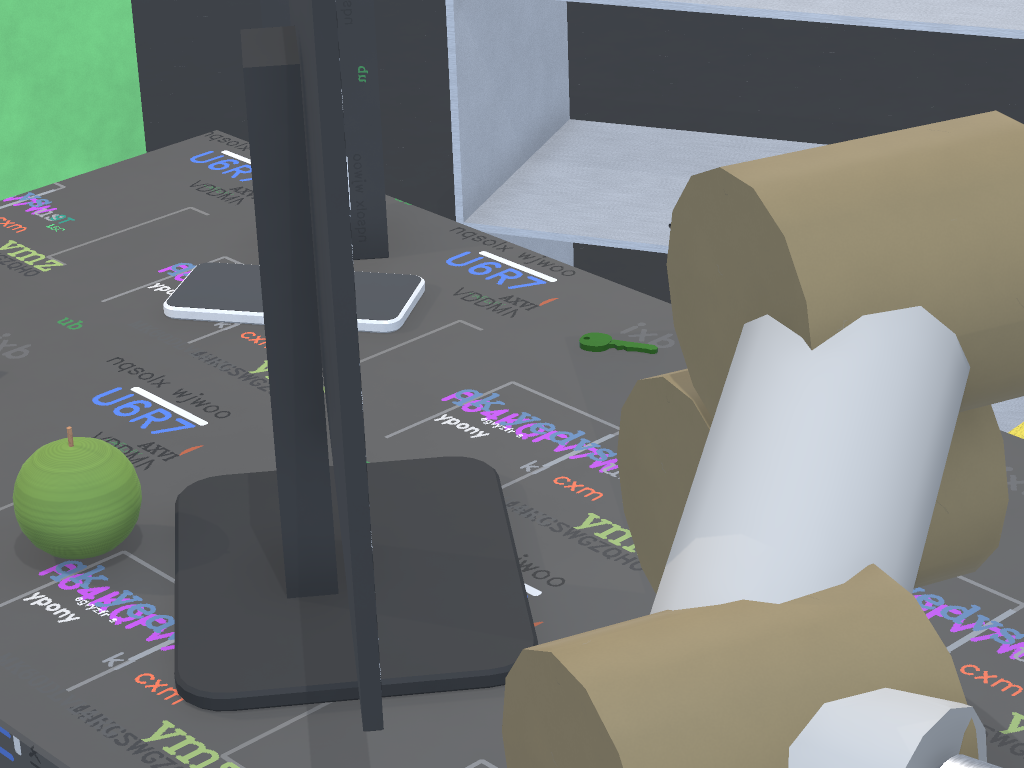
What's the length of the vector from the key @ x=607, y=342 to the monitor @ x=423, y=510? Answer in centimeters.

23

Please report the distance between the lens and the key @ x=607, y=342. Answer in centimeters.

154

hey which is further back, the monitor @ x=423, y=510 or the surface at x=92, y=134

surface at x=92, y=134

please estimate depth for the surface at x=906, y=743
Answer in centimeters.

80

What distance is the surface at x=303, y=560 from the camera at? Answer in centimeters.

126

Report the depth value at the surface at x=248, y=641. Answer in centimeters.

123

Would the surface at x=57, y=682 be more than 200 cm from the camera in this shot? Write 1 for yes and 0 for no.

0

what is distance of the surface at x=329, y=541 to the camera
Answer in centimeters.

126

